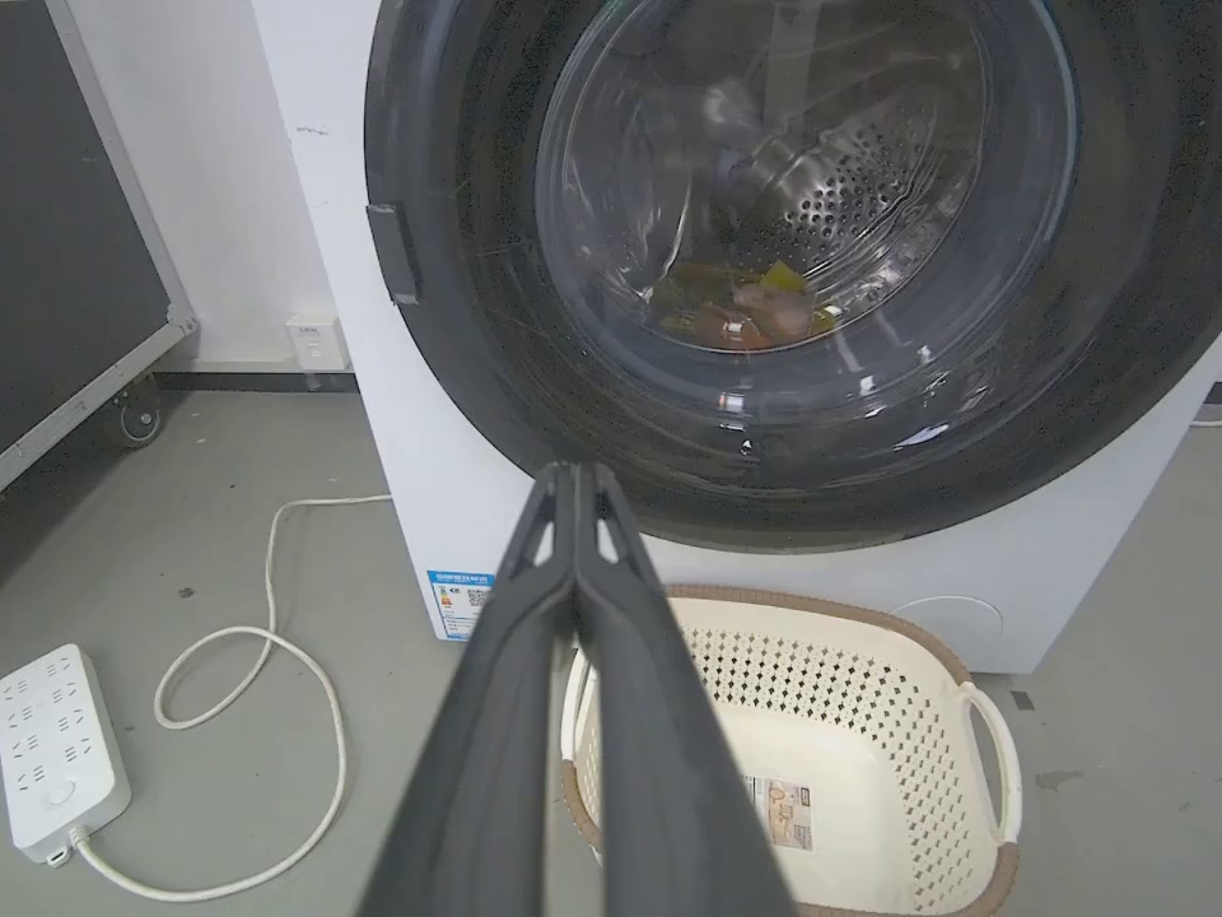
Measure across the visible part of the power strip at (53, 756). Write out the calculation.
Physical size ≈ 11.4 cm
Edge pixels: (1, 773), (113, 739)
Apparent size = √((113 − 1)² + (773 − 739)²) = 117 px
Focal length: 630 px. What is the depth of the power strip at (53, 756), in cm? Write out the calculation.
Depth = focal length × physical size ÷ apparent size = 630 × 11.4 ÷ 117 = 61.4 cm
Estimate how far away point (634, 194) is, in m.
0.417
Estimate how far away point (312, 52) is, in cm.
35.4
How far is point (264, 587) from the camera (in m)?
0.815
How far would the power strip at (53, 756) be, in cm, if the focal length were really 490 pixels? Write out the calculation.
Depth = focal length × physical size ÷ apparent size = 490 × 11.4 ÷ 117 = 47.7 cm
